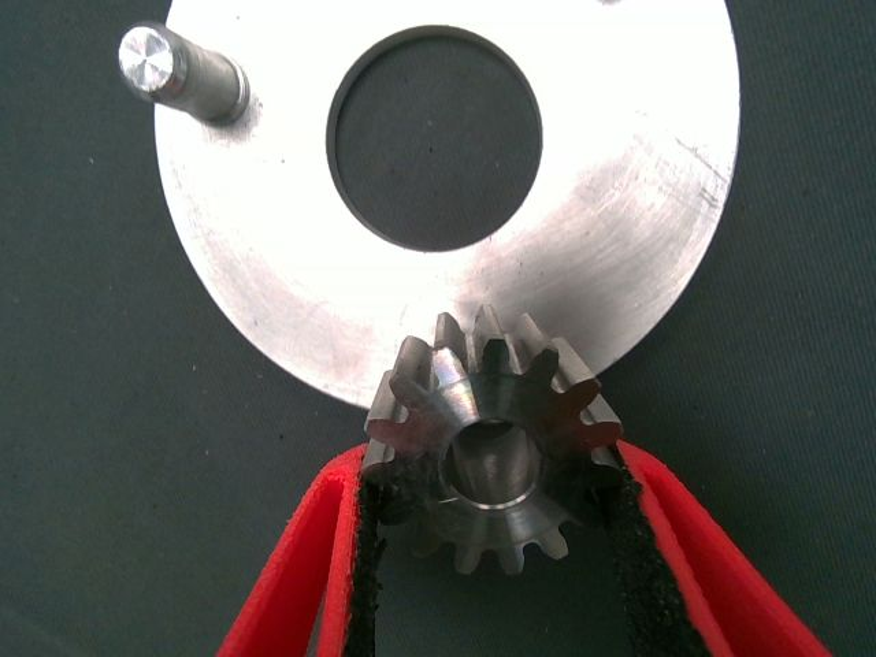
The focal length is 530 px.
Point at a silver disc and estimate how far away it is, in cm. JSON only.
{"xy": [634, 78], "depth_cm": 11.6}
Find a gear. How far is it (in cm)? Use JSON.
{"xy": [457, 461], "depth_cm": 9.0}
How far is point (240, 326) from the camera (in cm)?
13.7
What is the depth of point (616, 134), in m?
0.119
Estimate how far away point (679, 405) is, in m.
0.138
